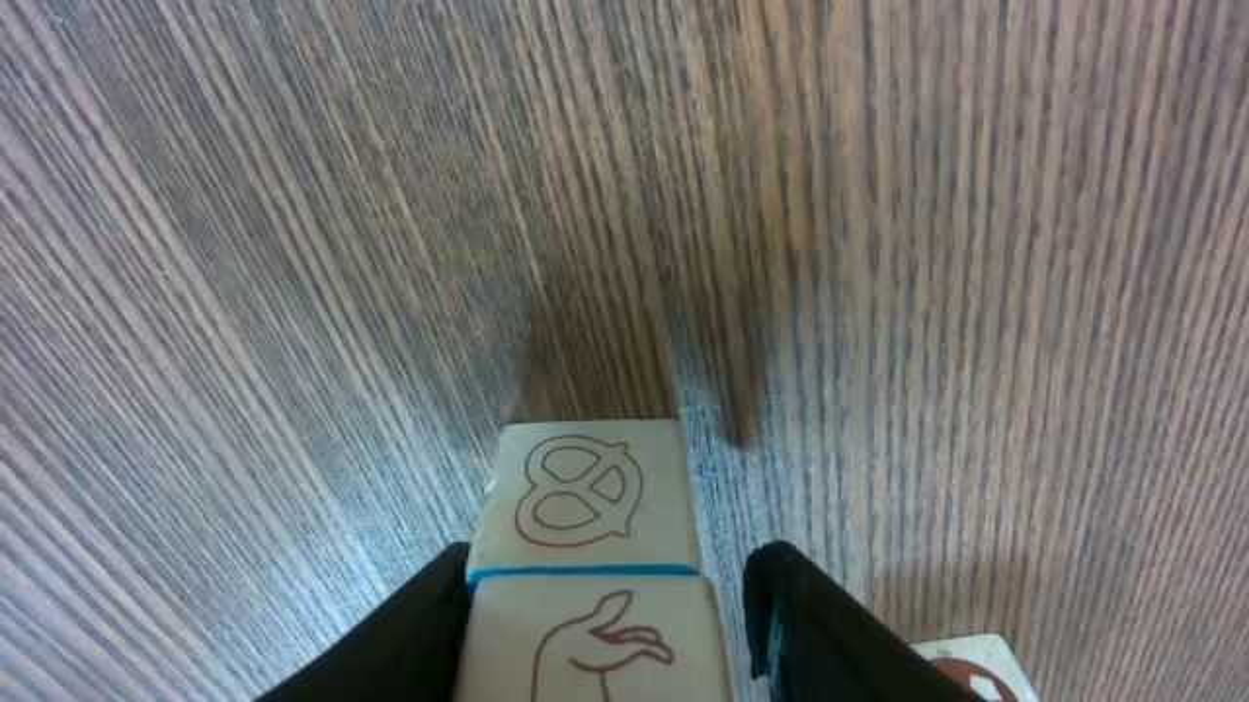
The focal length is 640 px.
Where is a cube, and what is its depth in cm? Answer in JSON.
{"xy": [578, 636], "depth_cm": 6.8}
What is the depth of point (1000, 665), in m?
0.13
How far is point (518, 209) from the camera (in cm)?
8.6
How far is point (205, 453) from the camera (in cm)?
10.8
